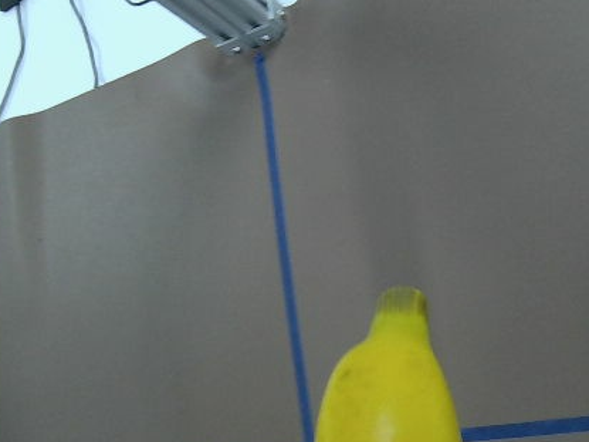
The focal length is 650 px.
Prompt: What's the additional depth of point (571,16) compared with point (450,418)?
Response: 34.7 centimeters behind.

Prompt: Looking at this photo, what's the depth of point (439,276)?
Response: Maybe 49.2 centimeters.

Prompt: Now determine: point (206,297) or point (433,319), which is farther from the camera?
Response: Point (206,297) is more distant.

Prompt: What's the distance to point (559,250) from the camera position?
Response: Its depth is about 45.7 centimeters.

Prompt: Can you tell how far point (487,424) is from the camera?
Response: It's 45.3 centimeters away.

